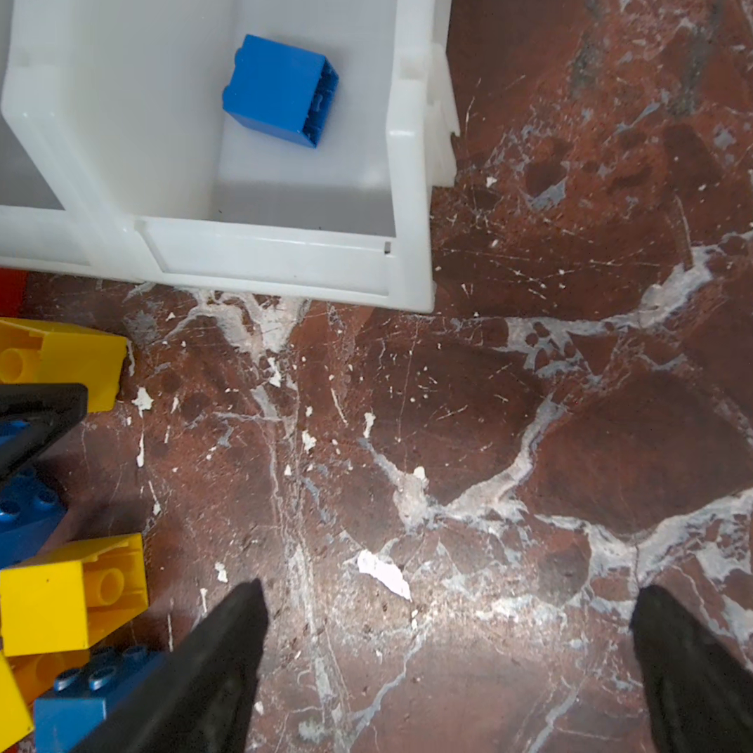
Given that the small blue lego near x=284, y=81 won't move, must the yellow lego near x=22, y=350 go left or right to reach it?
Right
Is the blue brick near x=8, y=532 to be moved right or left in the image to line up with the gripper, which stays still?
Right
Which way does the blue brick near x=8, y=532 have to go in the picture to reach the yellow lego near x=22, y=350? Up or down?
Up
